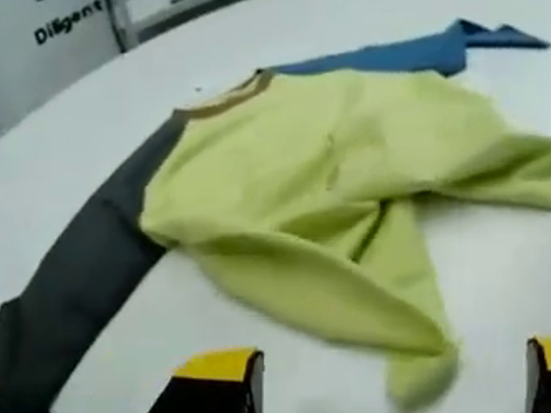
[request] Point (209, 4) is how far from the camera? [mm] Roughly is fine.
[reply] 2243 mm
[request] Point (271, 29) is how far from the camera? [mm] Roughly is fine.
[reply] 622 mm
[request] Point (130, 269) is how far from the camera? [mm] Roughly is fine.
[reply] 238 mm
[request] Point (176, 20) is how far from the camera? [mm] Roughly is fine.
[reply] 2177 mm
